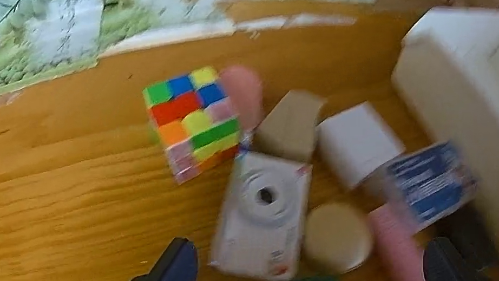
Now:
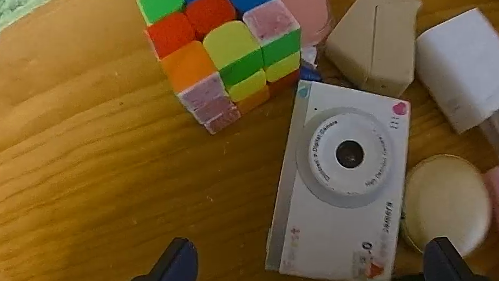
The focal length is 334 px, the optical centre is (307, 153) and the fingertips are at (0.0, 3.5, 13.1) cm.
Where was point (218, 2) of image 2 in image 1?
[192, 98]
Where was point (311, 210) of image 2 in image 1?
[240, 229]
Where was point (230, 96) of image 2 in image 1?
[195, 155]
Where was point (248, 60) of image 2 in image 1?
[207, 133]
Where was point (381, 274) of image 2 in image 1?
[284, 273]
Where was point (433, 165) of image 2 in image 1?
[327, 208]
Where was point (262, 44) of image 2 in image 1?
[216, 125]
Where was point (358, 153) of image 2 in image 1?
[272, 195]
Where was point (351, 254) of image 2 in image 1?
[264, 259]
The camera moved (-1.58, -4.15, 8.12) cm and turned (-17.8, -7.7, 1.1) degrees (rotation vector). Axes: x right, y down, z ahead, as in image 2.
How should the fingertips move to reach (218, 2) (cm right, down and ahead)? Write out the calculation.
Match in image 1: (192, 98)
Lens distortion: too large to triangulate
Depth by eye ≈ 12.0 cm
Right of the camera ≈ -3.5 cm
Down from the camera ≈ -6.0 cm
Offset = (right, down, depth) − fingertips = (-3.5, -6.0, 12.0) − (0.0, 3.5, 13.1) = (-3.5, -9.5, -1.1) cm
If I closed now, would that point be between the fingertips? no
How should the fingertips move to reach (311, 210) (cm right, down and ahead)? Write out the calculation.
Match in image 1: (240, 229)
Lens distortion: small
Without the rotation = (240, 229) rotated by (17.8, 7.7, -1.1) degrees = (287, 124)
Disparity in y = 124 − 210 = -86 px
Pixels from centre = 124 − 153 = -29 px
Depth = (focal length × move down − pixels from centre × move ahead) ÷ disparity = (334 × (-4.15) − (-29) × 8.12) ÷ (-86) = (-1386.1 − (-235.48)) ÷ (-86) = -1150.62 ÷ (-86) = 13.4 cm
Right of the camera = (x − centre x) × depth ÷ focal length = (311 − 307) × 13.4 ÷ 334 = 0.2 cm
Down from the camera = (y − centre y) × depth ÷ focal length = (210 − 153) × 13.4 ÷ 334 = 2.3 cm
Offset = (right, down, depth) − fingertips = (0.2, 2.3, 13.4) − (0.0, 3.5, 13.1) = (0.2, -1.2, 0.3) cm
If I closed now, would that point be between the fingertips? maybe
